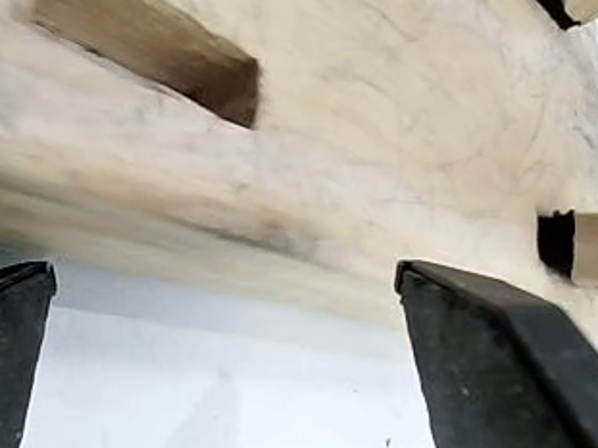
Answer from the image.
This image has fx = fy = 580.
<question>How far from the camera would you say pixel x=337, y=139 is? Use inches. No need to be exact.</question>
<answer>4 inches</answer>
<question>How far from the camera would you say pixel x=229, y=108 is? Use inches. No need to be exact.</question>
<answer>4 inches</answer>
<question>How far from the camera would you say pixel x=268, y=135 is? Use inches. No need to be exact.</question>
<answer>4 inches</answer>
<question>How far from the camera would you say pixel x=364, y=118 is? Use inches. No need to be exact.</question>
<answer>5 inches</answer>
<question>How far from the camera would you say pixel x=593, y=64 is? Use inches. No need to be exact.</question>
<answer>9 inches</answer>
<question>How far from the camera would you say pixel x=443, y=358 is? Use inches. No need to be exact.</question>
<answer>3 inches</answer>
